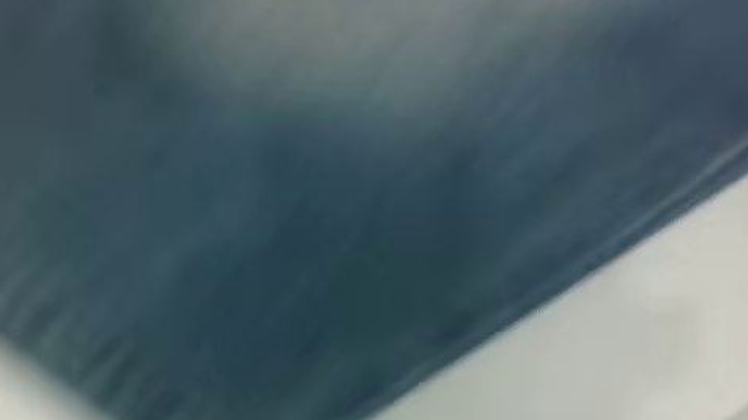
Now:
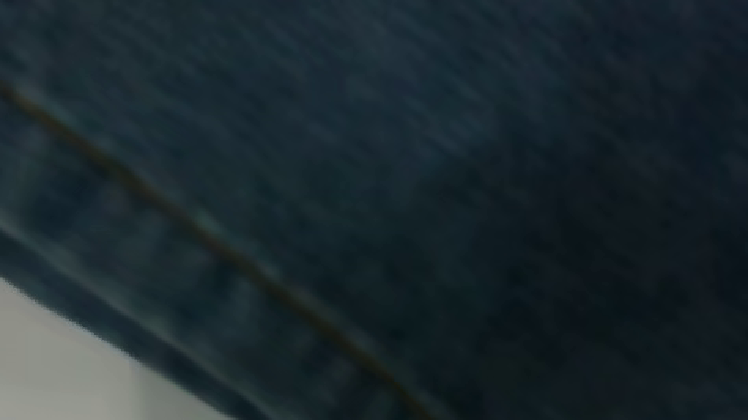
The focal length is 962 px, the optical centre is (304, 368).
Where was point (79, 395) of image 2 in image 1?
[62, 402]
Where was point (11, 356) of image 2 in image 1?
[28, 374]
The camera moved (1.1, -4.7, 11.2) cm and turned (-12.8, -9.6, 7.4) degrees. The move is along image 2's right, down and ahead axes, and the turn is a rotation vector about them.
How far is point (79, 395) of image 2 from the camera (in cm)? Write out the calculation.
Match in image 1: (62, 402)
Lens distortion: small
Corrected for the turn = (62, 402) rotated by (12.8, 9.6, -7.4) degrees = (218, 207)
Shift in y = 207 - 395 = -188 px
Pixels from centre = 207 - 368 = -161 px
Depth = (focal length · move down - pixels from centre · move ahead) / shift = (962 · (-4.7) - (-161) · 11.2) / (-188) = (-4521.4 - (-1803.2)) / (-188) = -2718.2 / (-188) = 14.5 cm
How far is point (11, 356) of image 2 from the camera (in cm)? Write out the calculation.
Match in image 1: (28, 374)
Lens distortion: small
Corrected for the turn = (28, 374) rotated by (12.8, 9.6, -7.4) degrees = (182, 184)
Shift in y = 184 - 356 = -172 px
Pixels from centre = 184 - 368 = -184 px
Depth = (focal length · move down - pixels from centre · move ahead) / shift = (962 · (-4.7) - (-184) · 11.2) / (-172) = (-4521.4 - (-2060.8)) / (-172) = -2460.6 / (-172) = 14.3 cm
